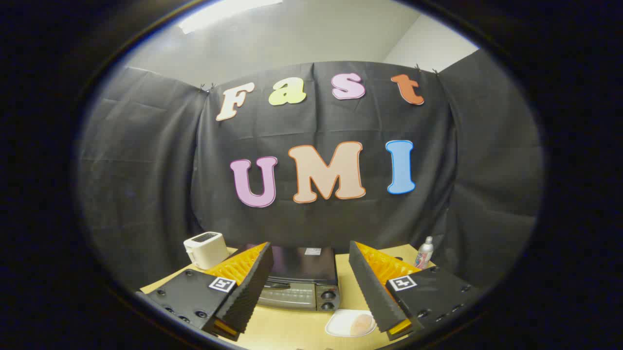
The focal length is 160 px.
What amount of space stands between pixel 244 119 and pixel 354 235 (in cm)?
96.3

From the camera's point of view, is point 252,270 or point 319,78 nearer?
point 252,270

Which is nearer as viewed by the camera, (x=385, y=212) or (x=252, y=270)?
(x=252, y=270)

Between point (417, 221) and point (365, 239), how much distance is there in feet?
1.050

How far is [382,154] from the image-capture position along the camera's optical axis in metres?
0.724

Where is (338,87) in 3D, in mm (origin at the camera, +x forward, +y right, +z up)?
(742, 130, 607)

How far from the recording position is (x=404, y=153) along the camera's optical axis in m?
0.709

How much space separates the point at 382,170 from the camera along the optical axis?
0.732 m

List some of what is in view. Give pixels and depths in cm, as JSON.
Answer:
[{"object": "toaster oven", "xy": [302, 279], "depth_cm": 31.0}]

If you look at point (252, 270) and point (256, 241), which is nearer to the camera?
point (252, 270)

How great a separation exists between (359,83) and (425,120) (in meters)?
0.449

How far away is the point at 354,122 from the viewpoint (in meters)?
0.735

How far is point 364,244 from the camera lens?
2.504ft

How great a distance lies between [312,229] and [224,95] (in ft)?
3.791

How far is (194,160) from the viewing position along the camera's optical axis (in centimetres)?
82.3

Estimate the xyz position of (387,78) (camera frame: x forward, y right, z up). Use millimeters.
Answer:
(702, 445, 720)

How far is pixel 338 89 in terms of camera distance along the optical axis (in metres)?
0.743

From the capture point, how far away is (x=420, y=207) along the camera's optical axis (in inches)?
28.10
